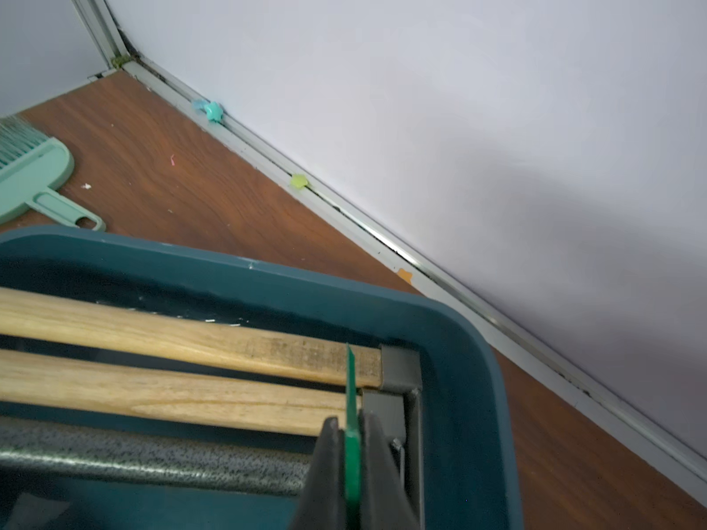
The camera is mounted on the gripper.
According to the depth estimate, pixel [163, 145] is 37.2cm from the camera.
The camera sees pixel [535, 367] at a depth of 28.1cm.
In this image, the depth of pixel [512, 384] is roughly 26.7cm.
